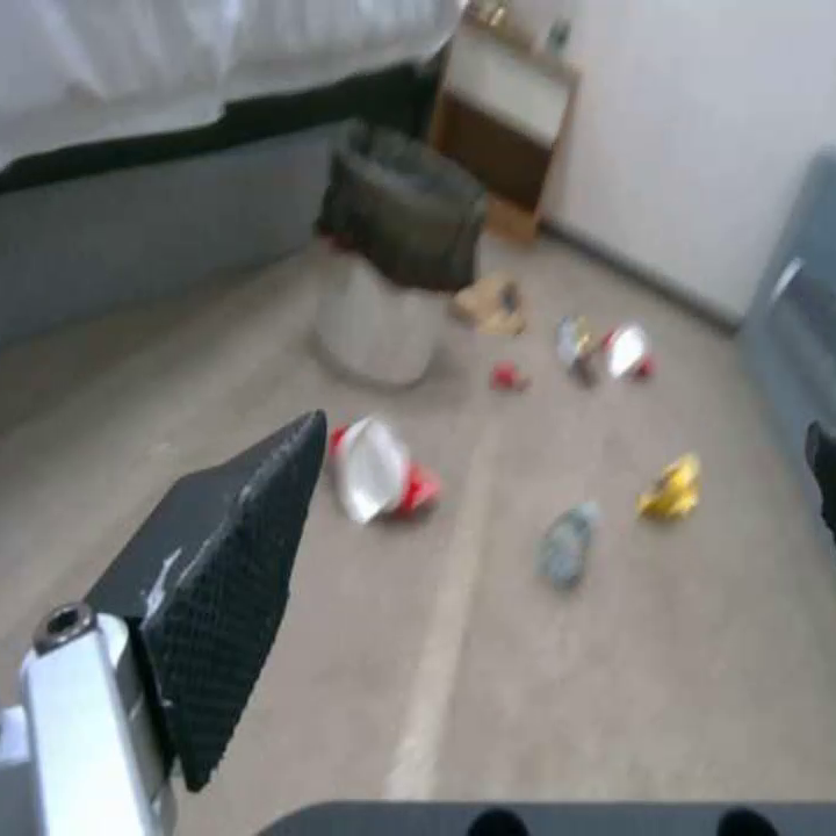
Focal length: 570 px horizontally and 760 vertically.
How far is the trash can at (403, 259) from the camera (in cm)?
88.9
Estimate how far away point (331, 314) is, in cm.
91.9
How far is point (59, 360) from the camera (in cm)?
71.3
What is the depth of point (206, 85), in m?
0.707
